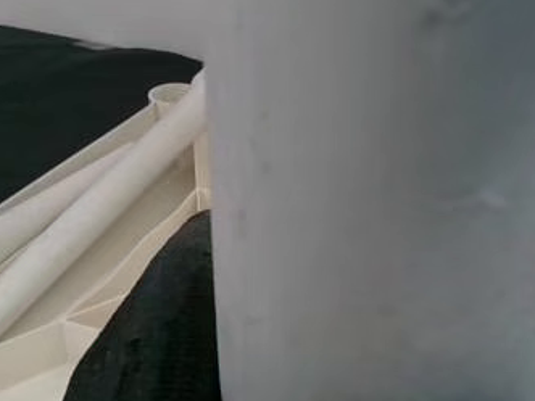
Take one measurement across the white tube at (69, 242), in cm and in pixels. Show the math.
Physical size ≈ 2.9 cm
Opposite edges: (51, 224), (81, 254)
Size in pixels = sqrt((81 - 51)^2 + (254 - 224)^2) = 42 px
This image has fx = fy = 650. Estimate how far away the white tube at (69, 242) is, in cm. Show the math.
Depth = focal length * physical size / size in pixels = 650 * 2.9 / 42 = 44.9 cm
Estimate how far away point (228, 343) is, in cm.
6.2
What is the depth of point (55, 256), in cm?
43.4
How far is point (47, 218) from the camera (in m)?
0.469
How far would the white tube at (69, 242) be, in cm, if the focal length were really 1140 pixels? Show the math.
Depth = focal length * physical size / size in pixels = 1140 * 2.9 / 42 = 78.7 cm
